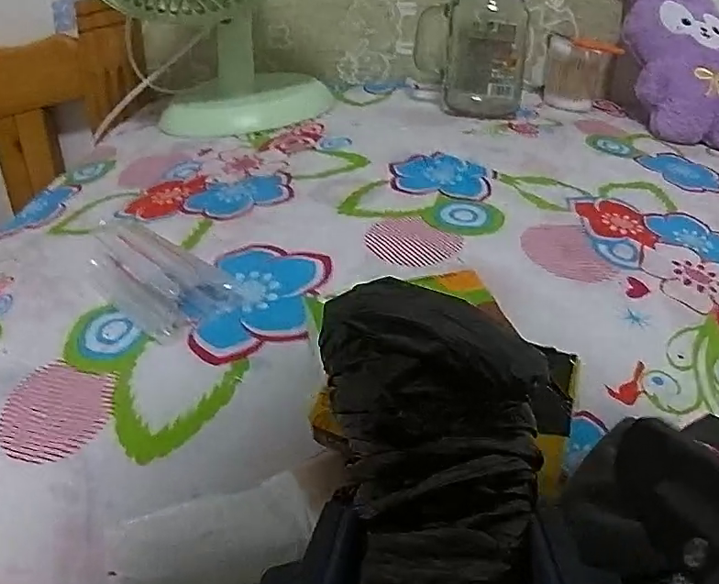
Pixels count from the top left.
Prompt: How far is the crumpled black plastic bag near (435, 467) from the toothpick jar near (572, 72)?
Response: 534mm.

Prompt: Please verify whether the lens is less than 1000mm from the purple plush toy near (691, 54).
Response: Yes.

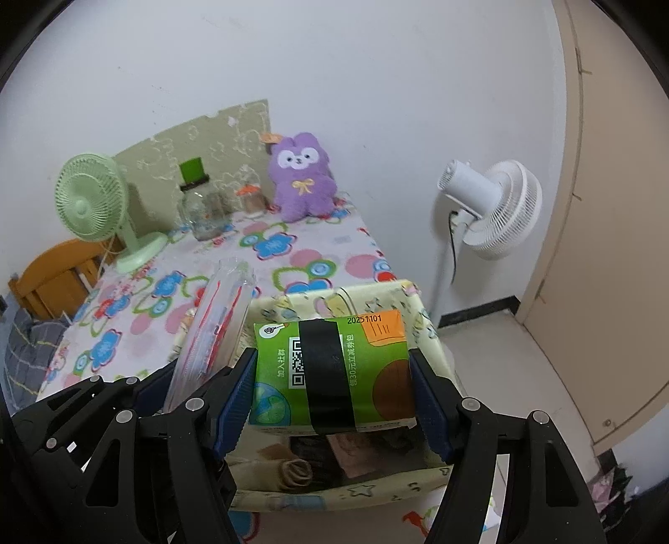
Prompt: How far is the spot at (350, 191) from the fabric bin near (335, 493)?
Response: 678mm.

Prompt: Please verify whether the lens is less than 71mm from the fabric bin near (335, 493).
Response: No.

